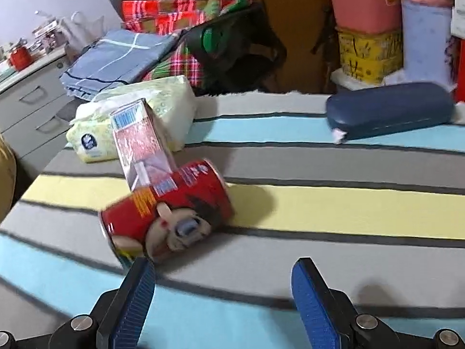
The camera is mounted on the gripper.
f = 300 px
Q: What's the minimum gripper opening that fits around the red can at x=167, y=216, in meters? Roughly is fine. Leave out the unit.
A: 0.05
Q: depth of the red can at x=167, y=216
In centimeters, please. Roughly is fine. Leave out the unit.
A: 18
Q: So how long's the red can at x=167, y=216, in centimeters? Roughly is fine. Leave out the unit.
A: 8
